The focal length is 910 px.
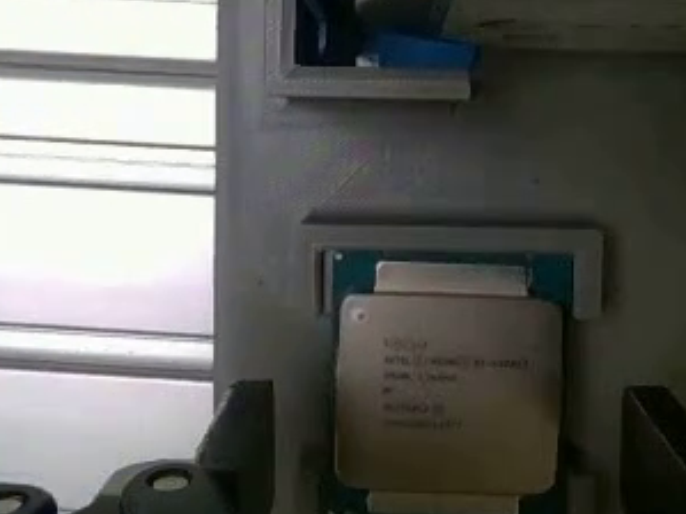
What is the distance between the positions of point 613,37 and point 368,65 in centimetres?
4.5

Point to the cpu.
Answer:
(448, 382)

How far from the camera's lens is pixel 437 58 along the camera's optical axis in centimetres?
16.3

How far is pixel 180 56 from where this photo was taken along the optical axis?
0.604ft

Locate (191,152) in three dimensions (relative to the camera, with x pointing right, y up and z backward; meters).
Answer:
(-0.031, 0.022, -0.187)

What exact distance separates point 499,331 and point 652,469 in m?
0.046

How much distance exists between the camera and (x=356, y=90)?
0.139 meters

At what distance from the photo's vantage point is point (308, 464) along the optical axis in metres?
0.184

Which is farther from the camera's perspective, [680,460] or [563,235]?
[563,235]

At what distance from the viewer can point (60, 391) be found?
0.650 ft

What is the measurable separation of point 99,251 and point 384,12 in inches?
3.70

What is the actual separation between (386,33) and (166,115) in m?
0.057

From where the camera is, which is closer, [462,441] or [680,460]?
[680,460]

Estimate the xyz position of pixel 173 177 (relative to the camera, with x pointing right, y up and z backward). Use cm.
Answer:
(-3.5, 1.7, -18.9)

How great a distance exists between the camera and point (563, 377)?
17.9 centimetres

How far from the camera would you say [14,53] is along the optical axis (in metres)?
0.187

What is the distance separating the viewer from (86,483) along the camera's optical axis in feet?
0.659
